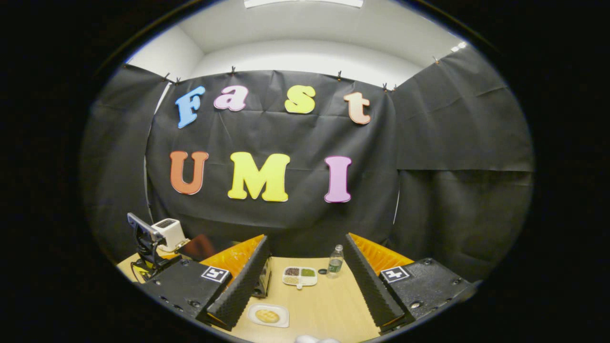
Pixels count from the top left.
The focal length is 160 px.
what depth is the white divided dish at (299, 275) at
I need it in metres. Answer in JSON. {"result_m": 0.57}
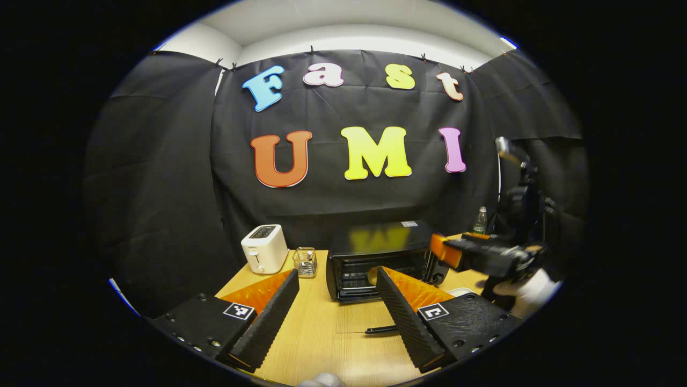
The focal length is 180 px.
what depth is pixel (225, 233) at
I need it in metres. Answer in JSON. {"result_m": 0.73}
